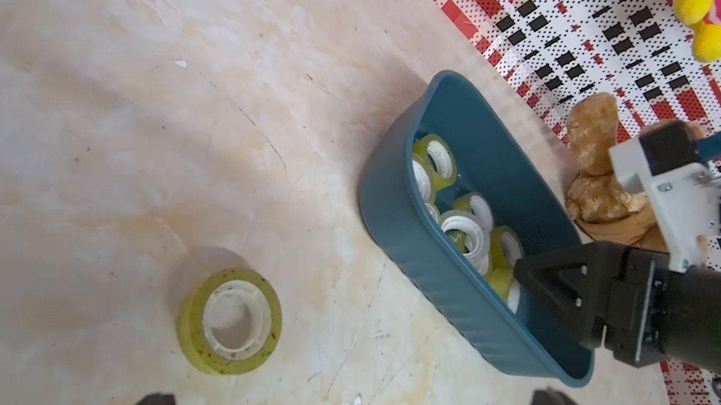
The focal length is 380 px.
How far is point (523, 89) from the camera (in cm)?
64.4
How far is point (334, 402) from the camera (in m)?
0.226
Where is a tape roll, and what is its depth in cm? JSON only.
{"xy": [230, 312], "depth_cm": 20.3}
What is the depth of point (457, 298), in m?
0.279
